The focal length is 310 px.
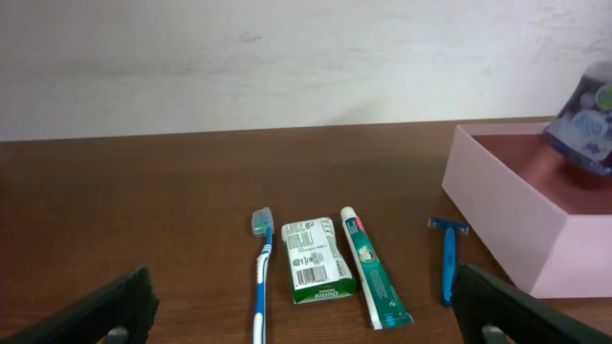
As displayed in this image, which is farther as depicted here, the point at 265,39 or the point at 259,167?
the point at 265,39

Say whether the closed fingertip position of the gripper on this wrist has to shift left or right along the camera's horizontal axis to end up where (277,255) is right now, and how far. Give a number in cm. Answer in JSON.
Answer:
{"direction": "left", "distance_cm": 3.0}

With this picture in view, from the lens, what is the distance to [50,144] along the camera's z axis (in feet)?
1.928

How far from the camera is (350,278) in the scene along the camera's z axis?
0.274m

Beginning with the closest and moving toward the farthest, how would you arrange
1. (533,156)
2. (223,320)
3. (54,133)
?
(223,320), (533,156), (54,133)

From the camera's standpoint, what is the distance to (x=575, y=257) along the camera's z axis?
0.813 feet

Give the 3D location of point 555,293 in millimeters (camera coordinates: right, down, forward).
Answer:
(221, 107, 272)

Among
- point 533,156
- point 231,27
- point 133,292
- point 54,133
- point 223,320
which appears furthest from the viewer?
point 54,133

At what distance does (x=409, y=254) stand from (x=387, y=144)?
268 millimetres

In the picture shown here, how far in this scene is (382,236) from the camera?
0.357 metres

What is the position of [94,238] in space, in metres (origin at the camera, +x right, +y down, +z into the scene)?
(-0.249, 0.076, 0.361)

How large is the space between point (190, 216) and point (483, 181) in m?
0.349

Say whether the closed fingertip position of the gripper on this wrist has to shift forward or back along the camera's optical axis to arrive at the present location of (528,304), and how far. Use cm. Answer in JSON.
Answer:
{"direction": "back", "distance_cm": 2.8}

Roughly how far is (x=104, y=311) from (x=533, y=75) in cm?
77.3

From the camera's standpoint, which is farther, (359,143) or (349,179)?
(359,143)

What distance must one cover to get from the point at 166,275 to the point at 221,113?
1.224ft

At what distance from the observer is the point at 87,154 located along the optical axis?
0.549 meters

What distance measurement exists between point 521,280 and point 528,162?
20.7 cm

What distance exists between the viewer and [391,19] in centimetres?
54.4

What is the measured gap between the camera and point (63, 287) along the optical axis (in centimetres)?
30.3

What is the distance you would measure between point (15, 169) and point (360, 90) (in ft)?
2.014

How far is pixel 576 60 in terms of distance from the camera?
0.604 m

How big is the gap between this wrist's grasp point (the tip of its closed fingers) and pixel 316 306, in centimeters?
20.4

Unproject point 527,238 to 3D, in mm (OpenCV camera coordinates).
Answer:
(198, 58, 275)

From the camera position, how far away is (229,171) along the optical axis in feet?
1.602

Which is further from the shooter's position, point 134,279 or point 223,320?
point 223,320

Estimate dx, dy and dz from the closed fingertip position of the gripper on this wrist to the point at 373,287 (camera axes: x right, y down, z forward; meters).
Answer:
(0.062, 0.070, 0.187)
